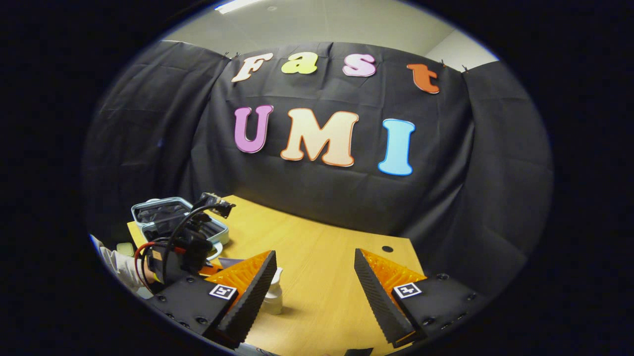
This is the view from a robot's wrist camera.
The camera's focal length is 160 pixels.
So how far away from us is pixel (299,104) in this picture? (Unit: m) 0.780 metres.
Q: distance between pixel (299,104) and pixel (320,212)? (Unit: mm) 692 millimetres.
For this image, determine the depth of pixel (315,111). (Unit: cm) 77.1 centimetres.
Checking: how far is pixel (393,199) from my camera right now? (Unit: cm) 74.0 centimetres.
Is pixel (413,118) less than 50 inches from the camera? Yes.
